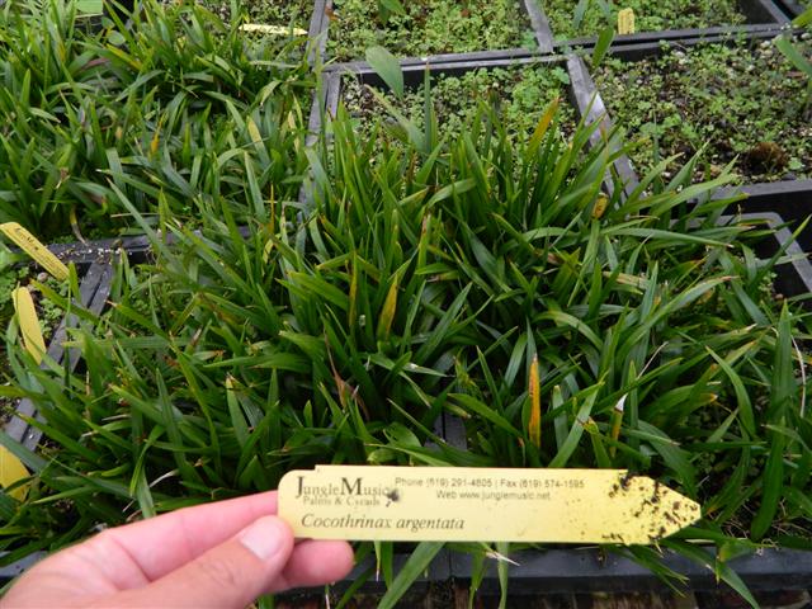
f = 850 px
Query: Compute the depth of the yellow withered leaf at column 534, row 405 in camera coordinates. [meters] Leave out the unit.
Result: 0.542
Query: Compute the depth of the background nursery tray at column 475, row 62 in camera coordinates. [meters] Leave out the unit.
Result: 1.003
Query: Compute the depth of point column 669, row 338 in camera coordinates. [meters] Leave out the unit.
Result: 0.631
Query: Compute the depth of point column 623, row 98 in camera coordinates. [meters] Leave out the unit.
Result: 0.955
